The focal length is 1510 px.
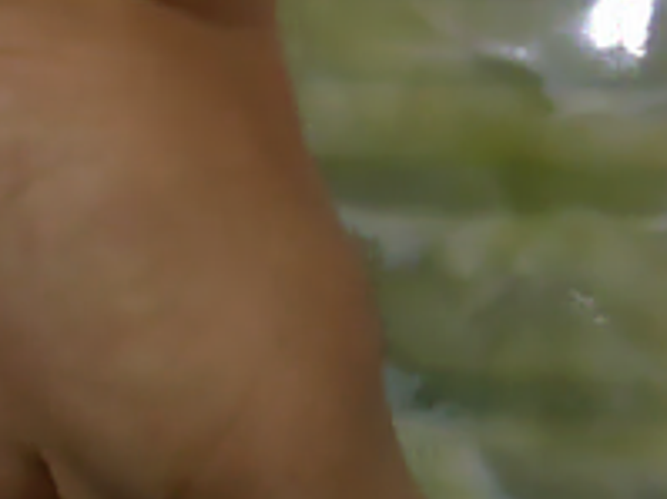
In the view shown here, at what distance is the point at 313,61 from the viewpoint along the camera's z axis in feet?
0.951

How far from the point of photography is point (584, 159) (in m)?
0.300

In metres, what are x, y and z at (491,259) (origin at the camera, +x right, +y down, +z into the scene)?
(0.030, 0.002, 0.298)

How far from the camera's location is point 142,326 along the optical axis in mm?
148

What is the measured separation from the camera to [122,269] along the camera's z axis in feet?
0.483

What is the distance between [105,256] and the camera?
14.7 centimetres

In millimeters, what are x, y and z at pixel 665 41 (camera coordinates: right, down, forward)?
(61, -39, 302)

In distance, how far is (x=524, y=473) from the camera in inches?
11.86

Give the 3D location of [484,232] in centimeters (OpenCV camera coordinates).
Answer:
(2.8, -0.3, 29.8)

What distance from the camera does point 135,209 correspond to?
0.148 m

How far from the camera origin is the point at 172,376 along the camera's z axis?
0.148 meters

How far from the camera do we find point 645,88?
302mm
